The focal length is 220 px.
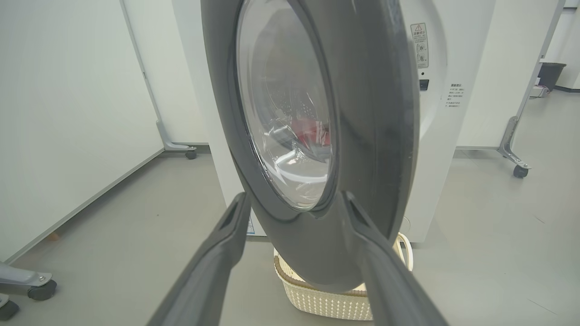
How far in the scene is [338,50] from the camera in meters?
0.112

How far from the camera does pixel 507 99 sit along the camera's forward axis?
0.944m

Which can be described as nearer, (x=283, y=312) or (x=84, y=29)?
(x=283, y=312)

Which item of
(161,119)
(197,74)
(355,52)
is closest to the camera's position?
(355,52)

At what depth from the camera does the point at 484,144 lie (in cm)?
107.1

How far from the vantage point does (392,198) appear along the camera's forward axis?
12.0 cm

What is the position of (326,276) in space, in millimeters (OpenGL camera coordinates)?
(37, -111, -238)

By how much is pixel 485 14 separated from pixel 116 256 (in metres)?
1.076

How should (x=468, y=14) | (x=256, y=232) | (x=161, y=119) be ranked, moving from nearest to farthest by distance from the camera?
(x=468, y=14) → (x=256, y=232) → (x=161, y=119)

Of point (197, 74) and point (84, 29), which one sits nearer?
point (197, 74)

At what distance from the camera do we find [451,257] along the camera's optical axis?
0.622 metres

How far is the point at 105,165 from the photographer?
2.914 ft

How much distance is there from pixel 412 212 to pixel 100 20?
1317mm

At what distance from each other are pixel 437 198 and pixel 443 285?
0.224m

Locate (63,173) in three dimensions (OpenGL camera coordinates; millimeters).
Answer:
(-800, 0, -738)

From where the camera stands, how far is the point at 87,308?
0.531 meters

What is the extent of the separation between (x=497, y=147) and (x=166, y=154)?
179.3 cm

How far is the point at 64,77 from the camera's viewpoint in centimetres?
72.4

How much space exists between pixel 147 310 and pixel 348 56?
69.2cm

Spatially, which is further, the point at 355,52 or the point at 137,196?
the point at 137,196

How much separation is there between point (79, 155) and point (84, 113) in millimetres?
159

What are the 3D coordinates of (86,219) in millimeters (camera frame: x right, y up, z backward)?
(-800, -179, -832)

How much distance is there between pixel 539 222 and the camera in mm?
716
